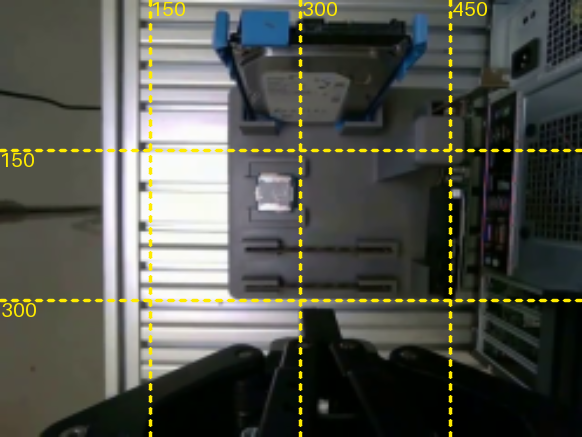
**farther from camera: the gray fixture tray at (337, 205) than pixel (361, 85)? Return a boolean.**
True

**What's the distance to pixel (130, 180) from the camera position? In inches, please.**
14

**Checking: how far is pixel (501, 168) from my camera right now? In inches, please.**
12

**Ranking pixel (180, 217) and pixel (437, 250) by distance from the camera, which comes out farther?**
pixel (180, 217)

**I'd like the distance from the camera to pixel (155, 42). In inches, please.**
14

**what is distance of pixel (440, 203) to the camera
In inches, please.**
12

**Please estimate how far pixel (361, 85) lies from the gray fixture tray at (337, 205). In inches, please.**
5

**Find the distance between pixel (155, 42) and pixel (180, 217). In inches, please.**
7

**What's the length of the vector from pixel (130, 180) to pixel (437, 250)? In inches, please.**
12

